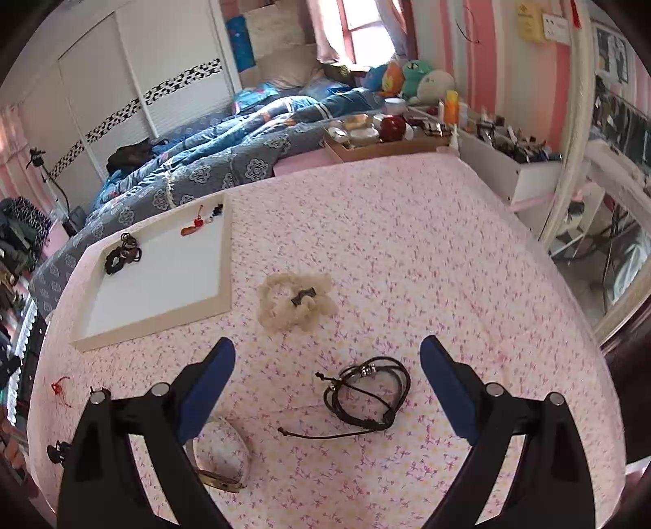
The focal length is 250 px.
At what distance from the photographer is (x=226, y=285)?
285mm

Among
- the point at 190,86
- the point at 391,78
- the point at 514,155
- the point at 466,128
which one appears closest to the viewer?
the point at 514,155

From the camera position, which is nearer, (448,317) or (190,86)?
(448,317)

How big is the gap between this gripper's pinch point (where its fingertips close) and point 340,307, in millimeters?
135

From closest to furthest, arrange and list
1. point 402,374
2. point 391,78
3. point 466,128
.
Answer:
point 402,374 → point 466,128 → point 391,78

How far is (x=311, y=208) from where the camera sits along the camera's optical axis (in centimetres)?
38.8

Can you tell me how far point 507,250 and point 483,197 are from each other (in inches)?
4.86

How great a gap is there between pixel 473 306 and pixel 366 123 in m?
0.57

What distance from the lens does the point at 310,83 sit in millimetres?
1862

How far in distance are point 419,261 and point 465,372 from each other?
22.4cm

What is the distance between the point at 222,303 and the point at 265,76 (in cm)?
261.0

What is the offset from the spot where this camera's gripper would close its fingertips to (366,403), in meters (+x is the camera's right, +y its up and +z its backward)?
(0.033, -0.080, -0.062)

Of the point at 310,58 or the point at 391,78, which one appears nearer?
the point at 391,78

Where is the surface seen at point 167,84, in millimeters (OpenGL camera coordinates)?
(-1644, 1884, -1653)

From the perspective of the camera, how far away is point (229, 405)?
20.4 cm

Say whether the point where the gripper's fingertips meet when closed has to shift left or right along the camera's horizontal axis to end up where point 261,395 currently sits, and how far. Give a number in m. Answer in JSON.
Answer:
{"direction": "left", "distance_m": 0.062}

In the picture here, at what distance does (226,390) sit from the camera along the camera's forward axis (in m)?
0.21

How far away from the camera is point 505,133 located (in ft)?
1.87

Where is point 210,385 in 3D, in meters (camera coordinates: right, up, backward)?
(-0.044, -0.045, -0.080)

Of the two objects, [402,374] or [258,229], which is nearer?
[402,374]

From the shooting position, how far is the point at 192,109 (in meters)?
1.96

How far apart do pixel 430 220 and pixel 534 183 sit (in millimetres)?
399

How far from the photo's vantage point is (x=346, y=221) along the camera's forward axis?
356 millimetres

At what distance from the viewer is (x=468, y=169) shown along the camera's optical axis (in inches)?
16.21

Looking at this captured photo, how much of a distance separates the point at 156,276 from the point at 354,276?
0.32 meters

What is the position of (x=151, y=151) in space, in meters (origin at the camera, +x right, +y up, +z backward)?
(-1.624, 1.077, -1.725)

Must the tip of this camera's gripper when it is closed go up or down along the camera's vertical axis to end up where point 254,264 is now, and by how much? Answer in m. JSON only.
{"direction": "up", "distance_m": 0.040}
